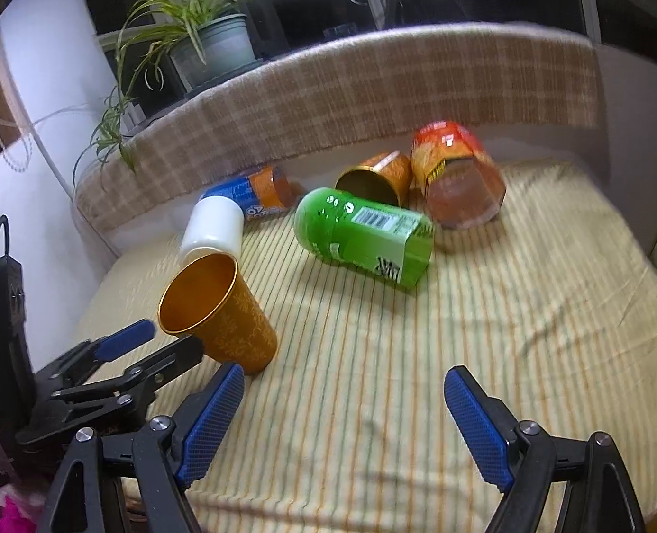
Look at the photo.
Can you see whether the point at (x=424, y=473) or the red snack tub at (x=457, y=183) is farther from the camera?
The red snack tub at (x=457, y=183).

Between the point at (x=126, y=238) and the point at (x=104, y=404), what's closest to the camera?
The point at (x=104, y=404).

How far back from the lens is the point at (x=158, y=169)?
39.7 cm.

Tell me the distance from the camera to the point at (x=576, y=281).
18.1 cm.

